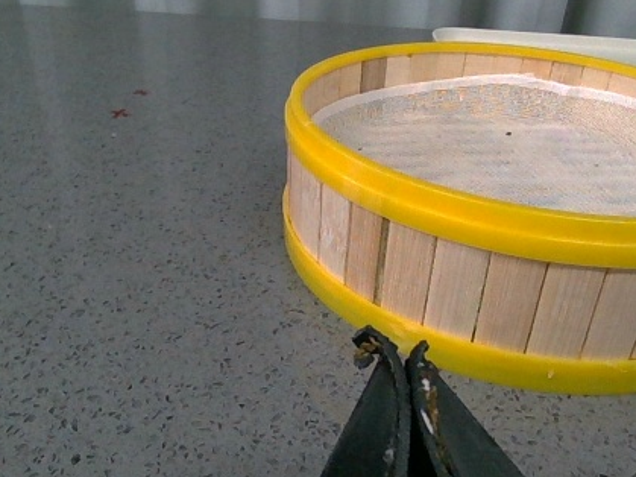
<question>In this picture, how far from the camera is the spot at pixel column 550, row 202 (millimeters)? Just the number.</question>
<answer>264</answer>
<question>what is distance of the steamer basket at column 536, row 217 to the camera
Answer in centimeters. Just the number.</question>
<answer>17.5</answer>
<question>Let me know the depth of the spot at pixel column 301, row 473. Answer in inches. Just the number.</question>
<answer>6.8</answer>
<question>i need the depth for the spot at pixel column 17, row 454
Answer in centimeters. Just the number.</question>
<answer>17.5</answer>
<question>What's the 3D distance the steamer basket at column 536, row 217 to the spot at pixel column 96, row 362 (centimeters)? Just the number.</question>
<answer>15.2</answer>
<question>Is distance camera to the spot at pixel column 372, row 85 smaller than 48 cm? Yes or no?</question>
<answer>yes</answer>
